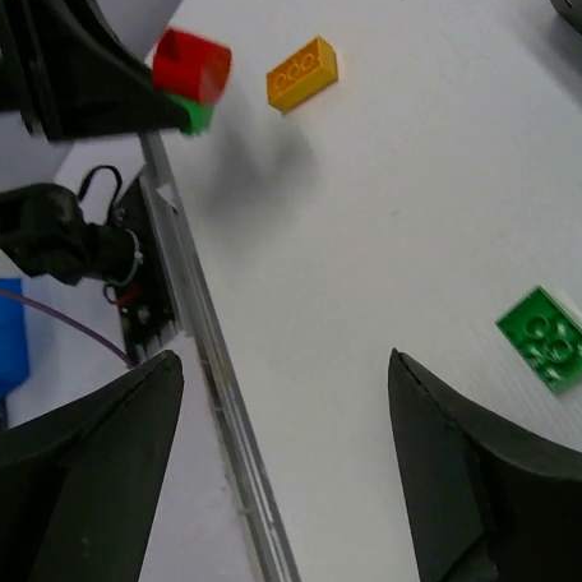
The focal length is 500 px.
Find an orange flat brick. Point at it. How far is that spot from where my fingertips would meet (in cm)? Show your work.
Where the fingertips would meet: pixel (285, 361), depth ≈ 14.9 cm
Orange flat brick: pixel (301, 73), depth ≈ 42.3 cm
Forward = object depth − fingertip depth = 42.3 − 14.9 = 27.4 cm
Right of the fingertips ≈ 0.2 cm
Down from the fingertips ≈ -21.5 cm
Distance = √(forward² + right² + down²) = √(27.4² + 0.2² + (-21.5)²) = 34.8 cm
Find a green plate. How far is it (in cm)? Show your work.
Position in the image: (553, 340)
Edges: (525, 362), (575, 320)
Apparent size = √((575 − 525)² + (362 − 320)²) = 65 px
Actual size ≈ 3.3 cm
Distance from the camera = focal length × actual size / apparent size = 500 × 3.3 / 65 = 25.4 cm
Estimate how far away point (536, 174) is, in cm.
29.8
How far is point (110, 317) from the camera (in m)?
0.625
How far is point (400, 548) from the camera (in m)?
0.323
